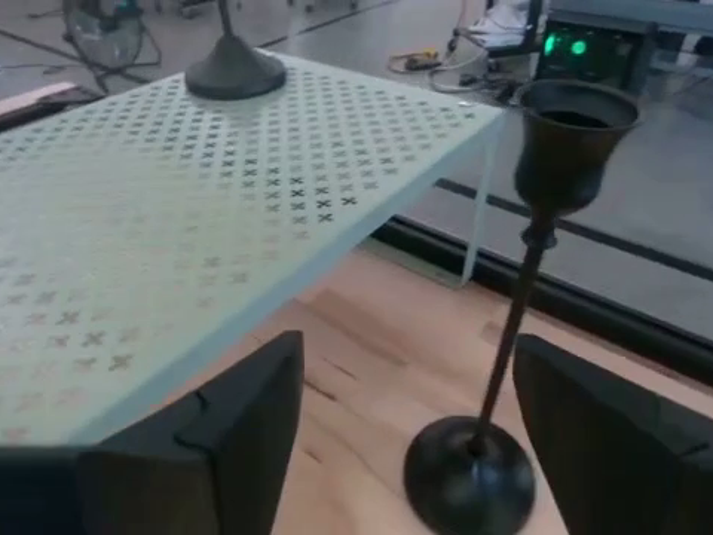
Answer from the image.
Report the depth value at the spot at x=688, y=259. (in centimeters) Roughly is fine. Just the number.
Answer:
164
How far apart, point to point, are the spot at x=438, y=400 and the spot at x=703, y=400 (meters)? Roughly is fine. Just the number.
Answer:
0.16
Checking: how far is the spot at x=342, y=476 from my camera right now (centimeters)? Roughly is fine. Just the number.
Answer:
26
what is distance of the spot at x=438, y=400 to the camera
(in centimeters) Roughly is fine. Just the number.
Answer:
30
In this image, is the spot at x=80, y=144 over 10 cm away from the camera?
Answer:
Yes
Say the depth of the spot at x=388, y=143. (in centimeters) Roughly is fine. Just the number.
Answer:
25
